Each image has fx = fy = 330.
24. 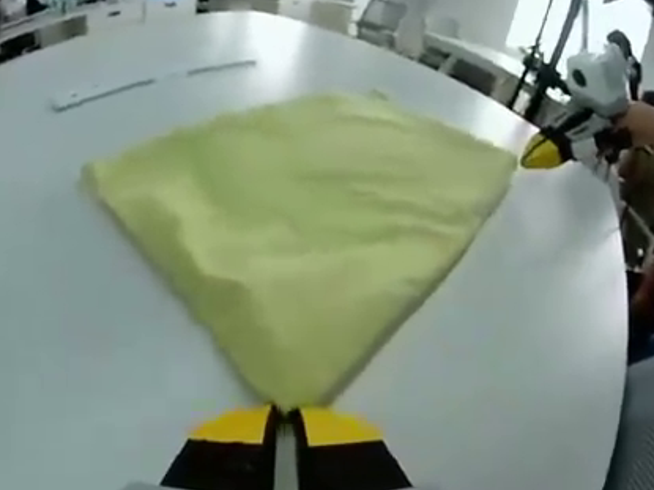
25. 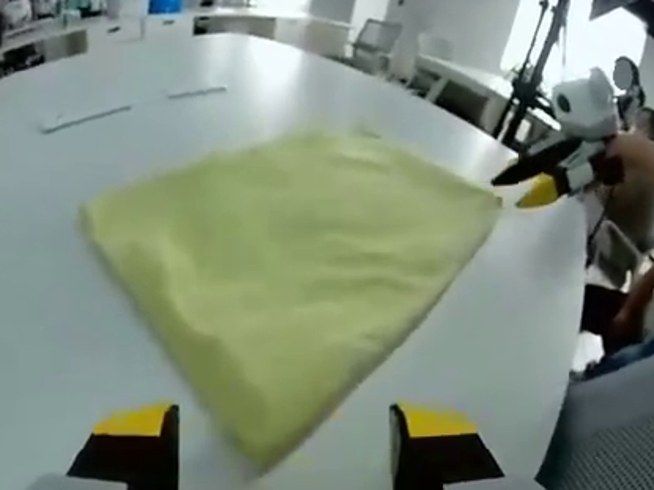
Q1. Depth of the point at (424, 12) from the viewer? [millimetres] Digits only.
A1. 3626

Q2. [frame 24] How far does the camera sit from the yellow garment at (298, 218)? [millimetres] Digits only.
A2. 199

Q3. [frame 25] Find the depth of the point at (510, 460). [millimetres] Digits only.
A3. 149

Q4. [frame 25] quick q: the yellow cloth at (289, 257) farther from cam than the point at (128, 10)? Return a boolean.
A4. false

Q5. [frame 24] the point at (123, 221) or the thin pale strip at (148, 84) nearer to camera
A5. point at (123, 221)

